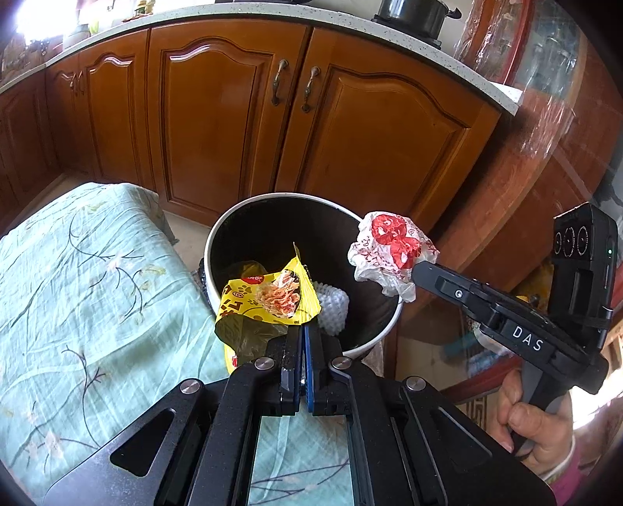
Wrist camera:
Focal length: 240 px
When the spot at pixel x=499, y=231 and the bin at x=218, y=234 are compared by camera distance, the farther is the spot at pixel x=499, y=231.
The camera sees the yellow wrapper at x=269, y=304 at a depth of 119 millimeters.
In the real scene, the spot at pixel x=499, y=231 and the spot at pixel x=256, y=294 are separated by 542 millimeters, point to point.
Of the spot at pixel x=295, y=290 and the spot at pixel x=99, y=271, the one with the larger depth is the spot at pixel x=99, y=271.
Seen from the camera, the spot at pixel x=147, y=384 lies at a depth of 141 millimeters.
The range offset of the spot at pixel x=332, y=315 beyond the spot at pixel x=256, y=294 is 134 millimeters.
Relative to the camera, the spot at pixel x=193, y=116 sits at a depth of 525 millimeters.
